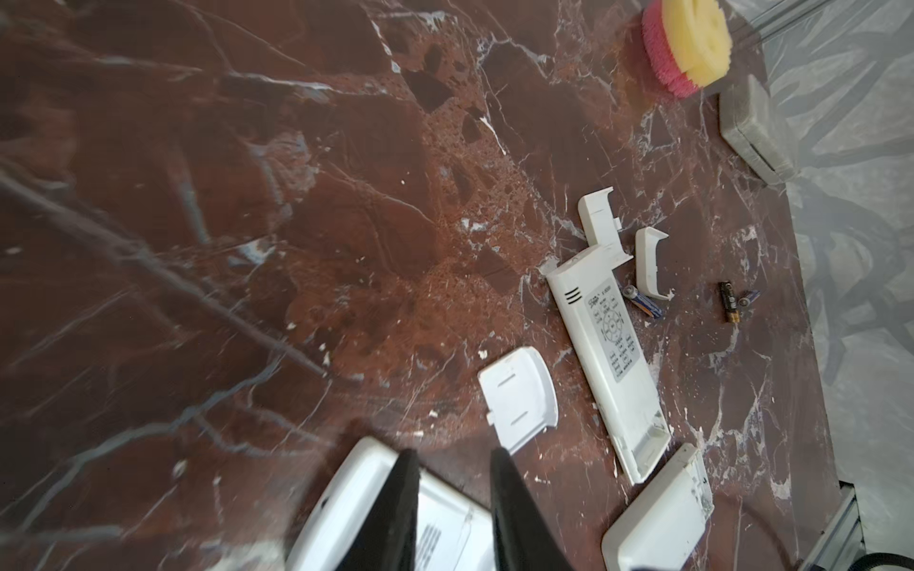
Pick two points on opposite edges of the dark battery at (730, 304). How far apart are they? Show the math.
Physical size ≈ 4.3 cm
Edges: (724, 281), (735, 322)
Size in the image = √((735 − 724)² + (322 − 281)²) = 42 px
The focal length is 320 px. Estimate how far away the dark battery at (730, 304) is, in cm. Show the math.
Distance from the camera = focal length × physical size / size in the image = 320 × 4.3 / 42 = 32.8 cm
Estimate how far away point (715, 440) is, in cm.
31.0
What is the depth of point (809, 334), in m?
0.489
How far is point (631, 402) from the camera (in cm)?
22.3
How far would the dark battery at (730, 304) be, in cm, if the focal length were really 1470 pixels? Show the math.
Distance from the camera = focal length × physical size / size in the image = 1470 × 4.3 / 42 = 150.5 cm
